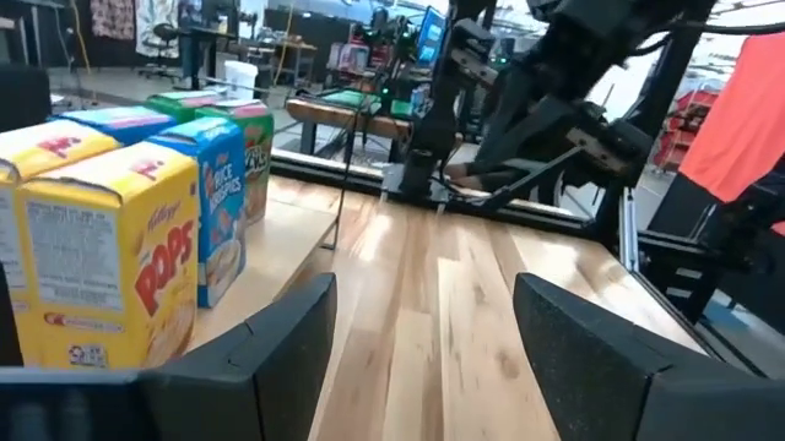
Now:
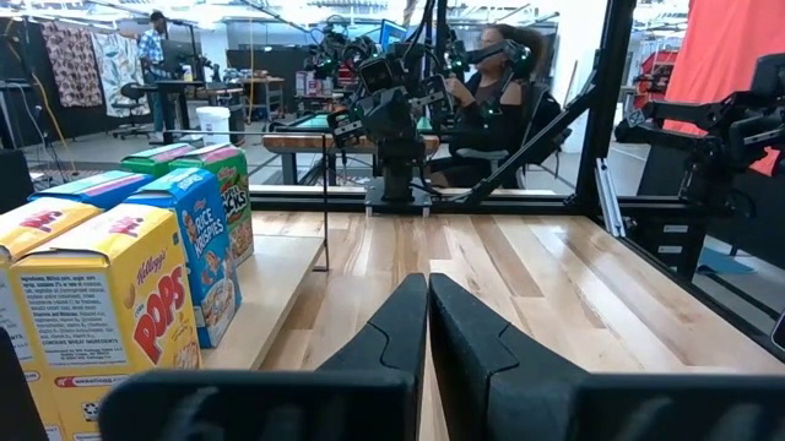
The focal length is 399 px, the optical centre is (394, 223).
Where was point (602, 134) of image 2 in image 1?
[635, 165]
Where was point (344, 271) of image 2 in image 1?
[350, 253]
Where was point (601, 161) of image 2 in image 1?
[629, 190]
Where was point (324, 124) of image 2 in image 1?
[351, 100]
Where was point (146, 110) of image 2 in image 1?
[175, 54]
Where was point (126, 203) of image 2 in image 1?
[149, 143]
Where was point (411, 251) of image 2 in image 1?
[420, 245]
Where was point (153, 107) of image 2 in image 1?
[183, 52]
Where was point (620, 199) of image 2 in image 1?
[639, 232]
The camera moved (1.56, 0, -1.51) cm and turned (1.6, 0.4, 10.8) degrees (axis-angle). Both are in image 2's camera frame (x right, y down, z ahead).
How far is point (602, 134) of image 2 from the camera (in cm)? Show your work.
Match in image 1: (635, 165)
Lens distortion: small
Corrected for the turn = (635, 165) rotated by (-1.6, -0.4, -10.8) degrees = (616, 133)
Shift in x = 616 − 602 = 14 px
Pixels from centre = 616 − 394 = 222 px
Depth = (focal length × move right − pixels from centre × move ahead) ÷ shift = (399 × 1.56 − 222 × (-1.51)) ÷ 14 = (622.44 − (-335.22)) ÷ 14 = 957.66 ÷ 14 = 68.4 cm
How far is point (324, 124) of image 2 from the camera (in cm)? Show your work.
Match in image 1: (351, 100)
Lens distortion: small
Corrected for the turn = (351, 100) rotated by (-1.6, -0.4, -10.8) degrees = (327, 122)
Shift in x = 327 − 324 = 3 px, too small to triangulate
Depth ≈ 203.1 cm
